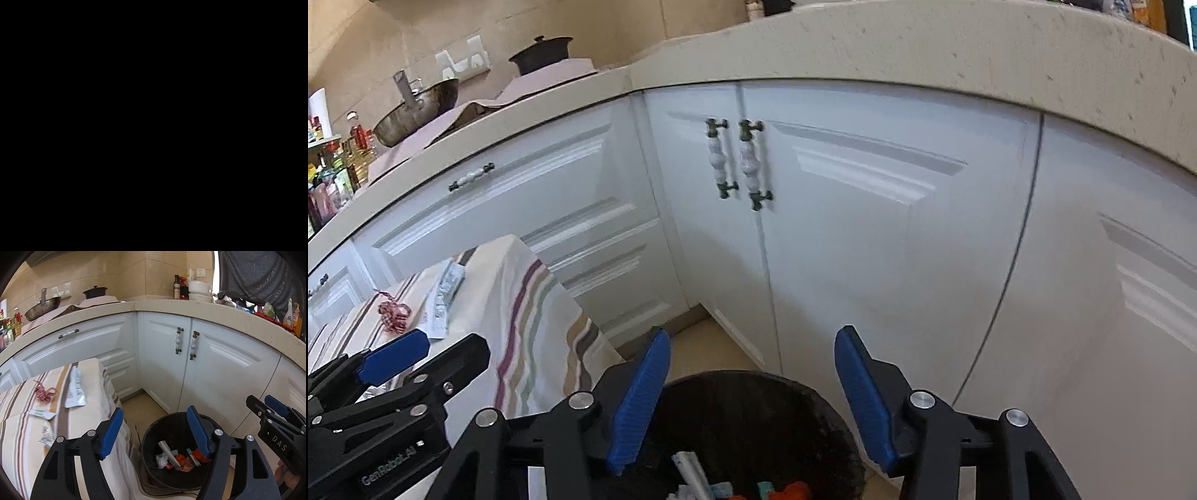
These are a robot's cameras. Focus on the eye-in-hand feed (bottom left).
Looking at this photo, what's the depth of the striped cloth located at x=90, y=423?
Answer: It's 16 cm away.
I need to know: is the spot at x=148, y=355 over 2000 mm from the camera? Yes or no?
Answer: no
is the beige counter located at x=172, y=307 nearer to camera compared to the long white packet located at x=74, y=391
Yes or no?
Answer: no
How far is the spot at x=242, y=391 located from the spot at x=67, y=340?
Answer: 81 cm or so.
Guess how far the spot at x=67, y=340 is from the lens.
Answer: Around 46 cm.
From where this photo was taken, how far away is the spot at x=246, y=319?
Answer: 21 cm, roughly.
